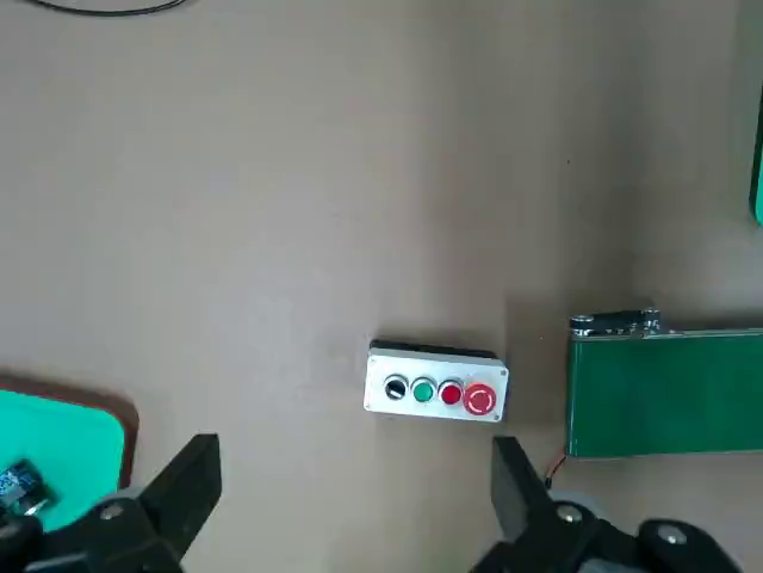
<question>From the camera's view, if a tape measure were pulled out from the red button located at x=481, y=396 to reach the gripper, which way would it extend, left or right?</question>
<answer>left</answer>
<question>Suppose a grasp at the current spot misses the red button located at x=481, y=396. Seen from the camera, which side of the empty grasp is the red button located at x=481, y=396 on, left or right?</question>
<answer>right</answer>
